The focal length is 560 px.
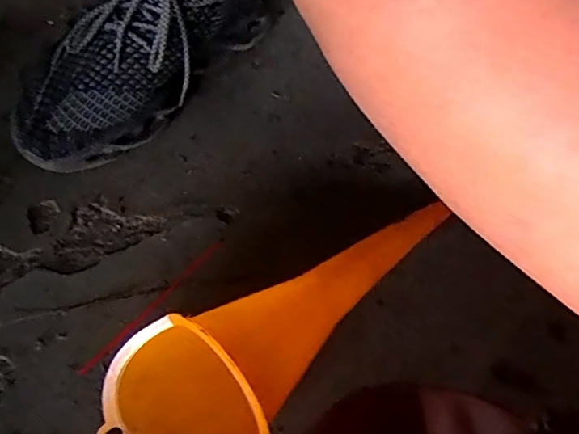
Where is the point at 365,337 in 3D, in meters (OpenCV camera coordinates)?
(0.046, 0.074, 0.347)

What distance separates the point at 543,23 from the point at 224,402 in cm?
21.1

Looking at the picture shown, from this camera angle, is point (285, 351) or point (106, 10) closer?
point (285, 351)

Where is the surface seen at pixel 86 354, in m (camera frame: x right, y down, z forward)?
(-0.119, 0.081, 0.318)

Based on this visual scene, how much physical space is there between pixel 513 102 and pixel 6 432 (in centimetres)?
28.9

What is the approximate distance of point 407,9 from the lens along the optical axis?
150 mm

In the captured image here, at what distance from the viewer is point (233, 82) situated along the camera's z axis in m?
0.488

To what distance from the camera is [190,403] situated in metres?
0.277

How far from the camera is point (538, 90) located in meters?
0.139

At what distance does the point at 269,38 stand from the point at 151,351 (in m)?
0.351

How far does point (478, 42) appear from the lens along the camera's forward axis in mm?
143

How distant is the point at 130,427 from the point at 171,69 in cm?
25.8

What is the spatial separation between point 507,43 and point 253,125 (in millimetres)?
329

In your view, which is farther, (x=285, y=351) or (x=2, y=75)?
(x=2, y=75)

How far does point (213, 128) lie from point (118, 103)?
84mm

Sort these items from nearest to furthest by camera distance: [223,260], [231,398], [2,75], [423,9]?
[423,9], [231,398], [223,260], [2,75]

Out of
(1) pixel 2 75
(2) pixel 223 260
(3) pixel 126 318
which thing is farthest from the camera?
(1) pixel 2 75

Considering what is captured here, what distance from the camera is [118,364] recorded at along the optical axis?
279 millimetres

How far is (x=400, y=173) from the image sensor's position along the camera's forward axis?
1.424 feet

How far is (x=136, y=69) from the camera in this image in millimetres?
395

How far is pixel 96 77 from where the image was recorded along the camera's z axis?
1.278 feet

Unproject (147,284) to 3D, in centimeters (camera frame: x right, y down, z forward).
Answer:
(-9.1, 4.4, 35.2)

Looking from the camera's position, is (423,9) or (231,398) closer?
(423,9)
